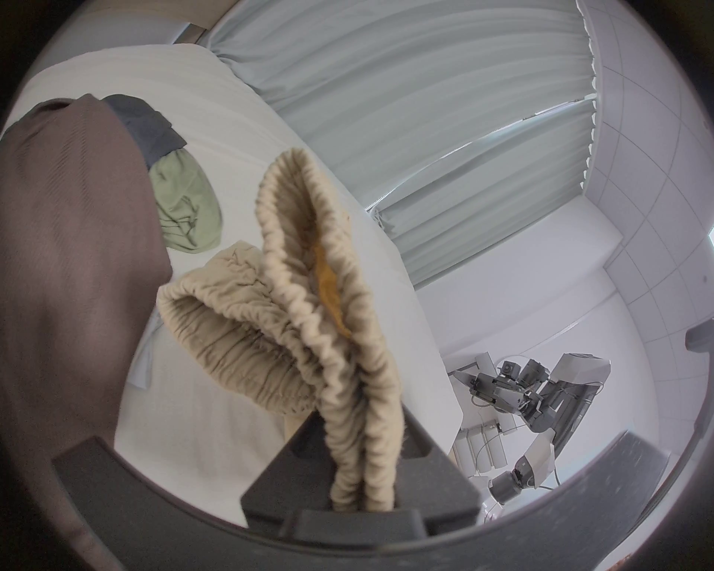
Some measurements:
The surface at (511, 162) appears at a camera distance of 1.08 m.
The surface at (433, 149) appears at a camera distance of 1.03 m.
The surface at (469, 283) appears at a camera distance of 2.00 m.
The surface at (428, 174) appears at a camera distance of 1.18 m.
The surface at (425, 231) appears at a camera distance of 1.64 m.
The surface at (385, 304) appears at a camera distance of 0.64 m.
